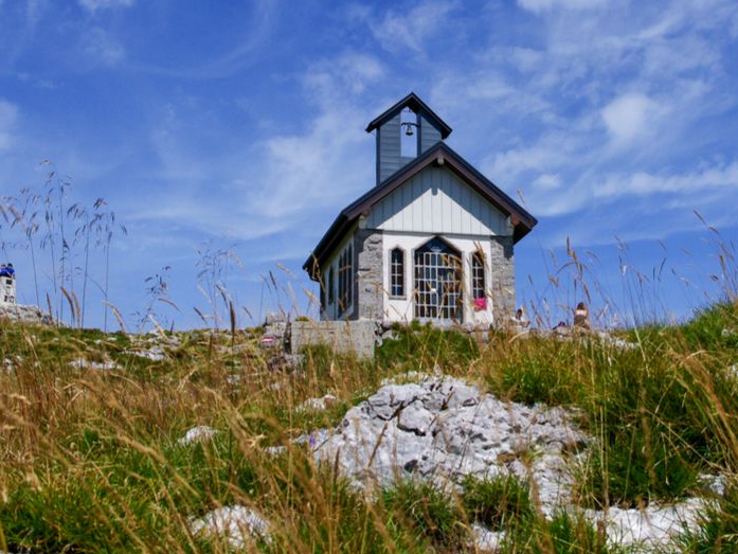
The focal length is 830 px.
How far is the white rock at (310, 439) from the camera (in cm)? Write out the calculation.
Edge pixels: (295, 443), (331, 432)
Real size ≈ 20.8 cm
Size in pixels = √((331 − 295)² + (443 − 432)²) = 38 px
Distance from the camera = focal length × real size ÷ size in pixels = 830 × 20.8 ÷ 38 = 454.3 cm
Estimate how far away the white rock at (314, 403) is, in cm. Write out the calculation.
Edge pixels: (296, 408), (337, 399)
Real size ≈ 27.5 cm
Size in pixels = √((337 − 296)² + (408 − 399)²) = 42 px
Distance from the camera = focal length × real size ÷ size in pixels = 830 × 27.5 ÷ 42 = 543.5 cm
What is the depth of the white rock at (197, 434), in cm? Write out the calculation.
Edge pixels: (177, 440), (216, 431)
Real size ≈ 22.5 cm
Size in pixels = √((216 − 177)² + (440 − 431)²) = 40 px
Distance from the camera = focal length × real size ÷ size in pixels = 830 × 22.5 ÷ 40 = 466.9 cm
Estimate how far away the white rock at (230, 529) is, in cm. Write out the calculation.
Edge pixels: (200, 516), (269, 539)
Real size ≈ 31.4 cm
Size in pixels = √((269 − 200)² + (539 − 516)²) = 73 px
Distance from the camera = focal length × real size ÷ size in pixels = 830 × 31.4 ÷ 73 = 357.0 cm
